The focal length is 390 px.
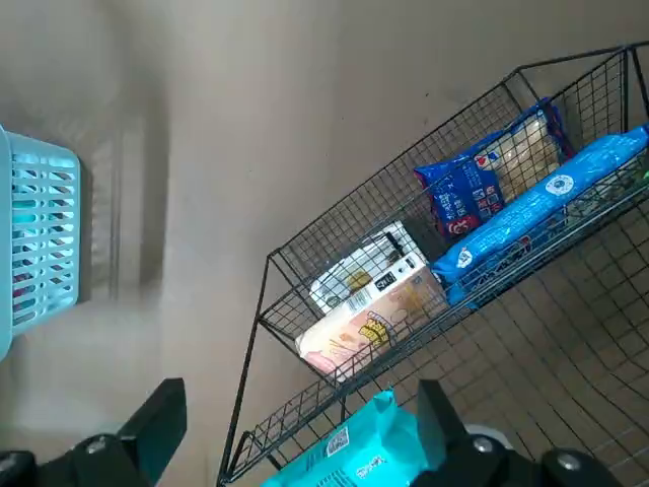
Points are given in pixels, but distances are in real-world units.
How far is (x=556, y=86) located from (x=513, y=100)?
2.40 inches

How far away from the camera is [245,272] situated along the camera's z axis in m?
0.610

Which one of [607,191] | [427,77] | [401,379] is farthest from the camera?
[401,379]

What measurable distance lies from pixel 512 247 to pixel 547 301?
25.7 cm

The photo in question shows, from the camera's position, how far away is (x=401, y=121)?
1.830 ft

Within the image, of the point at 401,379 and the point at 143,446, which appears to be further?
the point at 401,379

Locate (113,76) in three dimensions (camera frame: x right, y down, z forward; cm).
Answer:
(-32.5, -25.8, 59.5)

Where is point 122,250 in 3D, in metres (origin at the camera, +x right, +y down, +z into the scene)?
(-0.327, 0.008, 0.627)

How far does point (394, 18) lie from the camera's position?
0.542 m

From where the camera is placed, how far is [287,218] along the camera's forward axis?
59.3cm

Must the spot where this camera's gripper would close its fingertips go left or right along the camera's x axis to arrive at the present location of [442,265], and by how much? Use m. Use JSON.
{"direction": "right", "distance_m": 0.122}

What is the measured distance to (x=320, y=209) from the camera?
0.586 m

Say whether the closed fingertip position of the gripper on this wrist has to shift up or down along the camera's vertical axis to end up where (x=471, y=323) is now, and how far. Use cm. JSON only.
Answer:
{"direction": "down", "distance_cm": 6.0}

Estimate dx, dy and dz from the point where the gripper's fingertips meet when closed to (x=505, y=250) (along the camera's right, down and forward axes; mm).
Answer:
(176, -50, 210)

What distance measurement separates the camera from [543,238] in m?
0.366

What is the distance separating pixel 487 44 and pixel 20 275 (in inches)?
27.61

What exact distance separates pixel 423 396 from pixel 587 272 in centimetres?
54.1

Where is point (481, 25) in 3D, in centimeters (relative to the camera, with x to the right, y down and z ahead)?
(21.2, -29.9, 53.1)

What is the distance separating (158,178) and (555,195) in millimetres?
534

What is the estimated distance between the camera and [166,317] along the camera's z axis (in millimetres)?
633

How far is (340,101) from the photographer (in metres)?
0.564

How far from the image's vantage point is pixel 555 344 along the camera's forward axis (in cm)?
56.9

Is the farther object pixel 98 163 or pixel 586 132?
pixel 98 163

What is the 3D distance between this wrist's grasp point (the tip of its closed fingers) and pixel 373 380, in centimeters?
47.2

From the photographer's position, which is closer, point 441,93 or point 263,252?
point 441,93

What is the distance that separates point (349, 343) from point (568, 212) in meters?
0.242

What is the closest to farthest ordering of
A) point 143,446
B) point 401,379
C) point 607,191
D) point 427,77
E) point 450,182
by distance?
point 143,446 < point 607,191 < point 450,182 < point 427,77 < point 401,379
